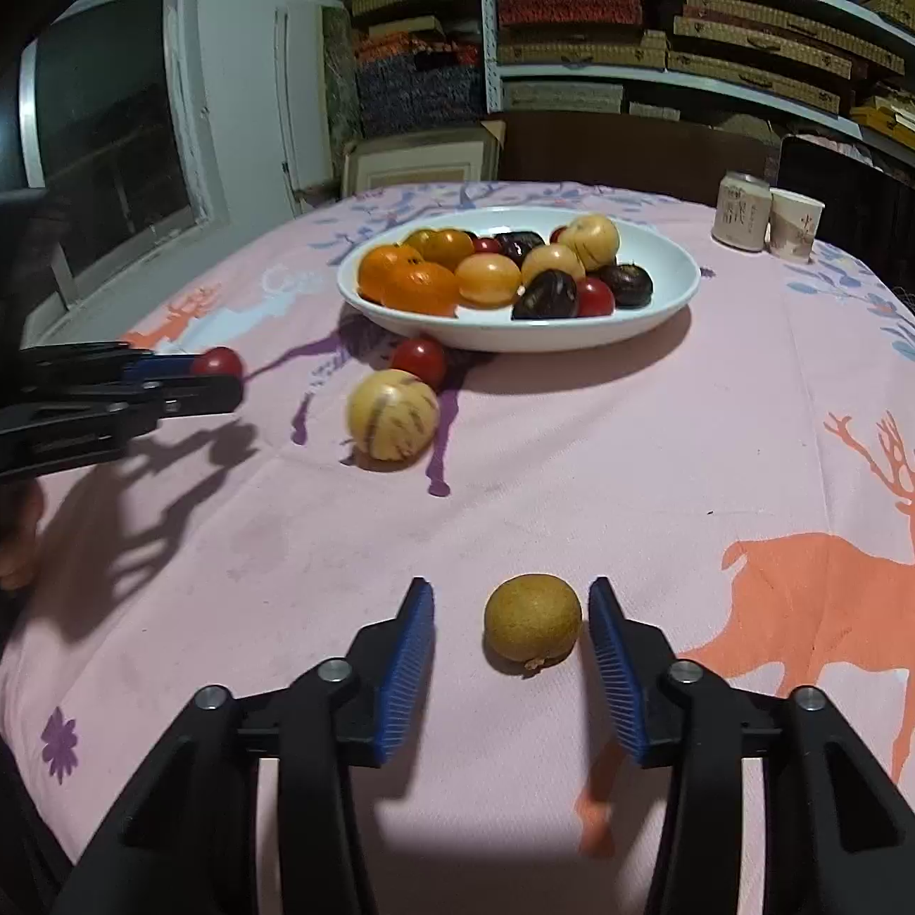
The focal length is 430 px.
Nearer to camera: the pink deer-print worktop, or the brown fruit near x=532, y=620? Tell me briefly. Going with the brown fruit.
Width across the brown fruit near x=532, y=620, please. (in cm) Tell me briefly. About 2.9 centimeters across.
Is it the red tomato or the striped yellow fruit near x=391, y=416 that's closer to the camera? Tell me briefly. The striped yellow fruit.
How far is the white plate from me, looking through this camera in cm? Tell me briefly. Somewhere near 20.6 centimeters.
